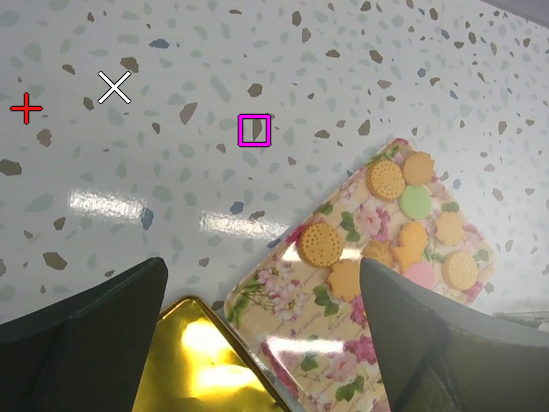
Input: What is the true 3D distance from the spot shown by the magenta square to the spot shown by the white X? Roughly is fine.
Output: That's roughly 0.14 meters.
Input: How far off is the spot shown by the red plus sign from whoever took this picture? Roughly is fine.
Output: I'd say 0.30 meters.
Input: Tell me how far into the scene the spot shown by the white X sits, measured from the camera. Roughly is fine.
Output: About 0.33 meters.
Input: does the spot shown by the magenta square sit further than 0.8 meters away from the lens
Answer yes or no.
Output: No
